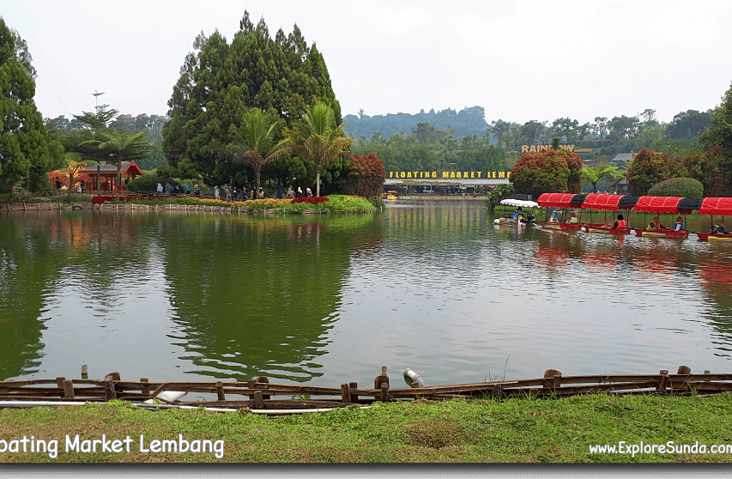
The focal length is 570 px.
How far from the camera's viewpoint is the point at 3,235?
28.5 m

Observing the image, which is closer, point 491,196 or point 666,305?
point 666,305

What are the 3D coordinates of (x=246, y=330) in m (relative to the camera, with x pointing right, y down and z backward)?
(-2.60, 1.97, -12.49)

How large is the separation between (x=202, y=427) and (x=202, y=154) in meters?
49.1

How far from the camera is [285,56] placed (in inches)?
2257

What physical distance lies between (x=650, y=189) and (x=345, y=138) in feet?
93.4

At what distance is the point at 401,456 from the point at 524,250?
22.3 meters

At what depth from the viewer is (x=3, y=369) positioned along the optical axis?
9.97 metres

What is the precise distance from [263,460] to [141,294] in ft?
37.8

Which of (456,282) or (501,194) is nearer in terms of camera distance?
(456,282)

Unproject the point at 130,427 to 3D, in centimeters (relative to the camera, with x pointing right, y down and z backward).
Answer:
(-260, 208, -634)

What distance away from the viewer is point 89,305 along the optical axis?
14.5 meters

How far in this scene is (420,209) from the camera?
63.3m

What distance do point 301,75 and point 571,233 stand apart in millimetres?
33026

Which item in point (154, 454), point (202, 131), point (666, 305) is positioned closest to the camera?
point (154, 454)

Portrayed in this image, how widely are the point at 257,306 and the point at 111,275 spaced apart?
659cm

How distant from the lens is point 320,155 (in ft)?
174

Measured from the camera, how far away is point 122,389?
24.9 feet

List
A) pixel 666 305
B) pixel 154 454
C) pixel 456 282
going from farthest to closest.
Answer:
1. pixel 456 282
2. pixel 666 305
3. pixel 154 454

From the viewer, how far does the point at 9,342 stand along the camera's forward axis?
1139 centimetres

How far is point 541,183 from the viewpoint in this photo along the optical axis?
59773 millimetres

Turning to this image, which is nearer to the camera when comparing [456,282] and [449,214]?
[456,282]

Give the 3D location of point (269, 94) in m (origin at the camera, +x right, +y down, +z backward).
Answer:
(-9.17, -13.80, -54.34)
